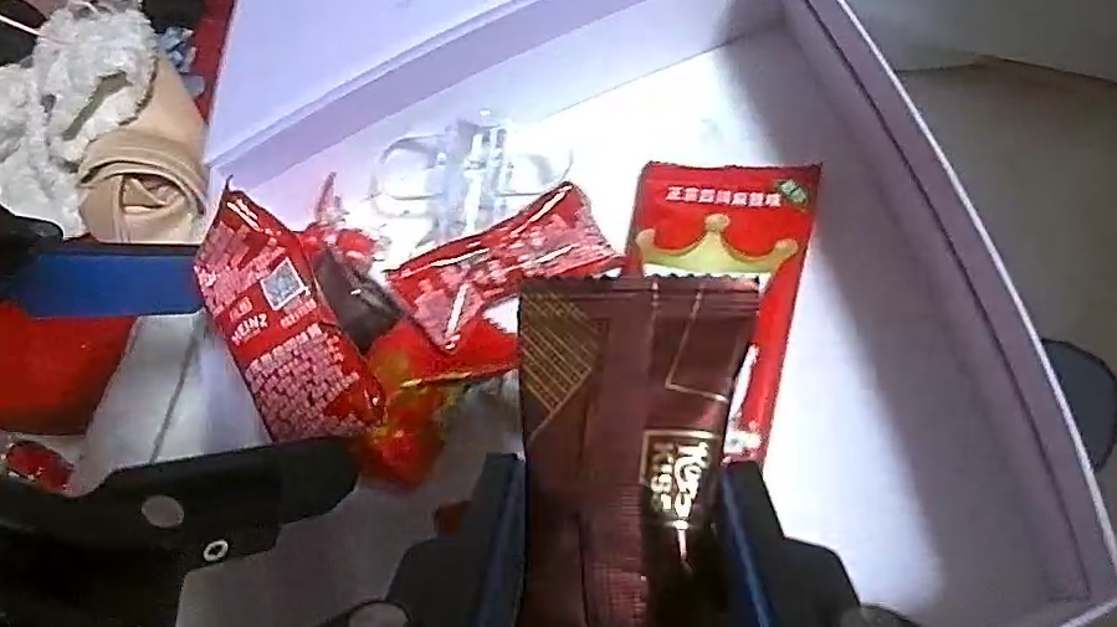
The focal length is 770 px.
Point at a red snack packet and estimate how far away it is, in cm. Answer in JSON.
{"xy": [459, 278], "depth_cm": 23.4}
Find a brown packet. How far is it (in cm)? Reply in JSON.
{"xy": [624, 363], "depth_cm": 11.7}
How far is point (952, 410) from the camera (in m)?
0.177
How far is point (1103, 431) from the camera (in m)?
0.165
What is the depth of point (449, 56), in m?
0.249
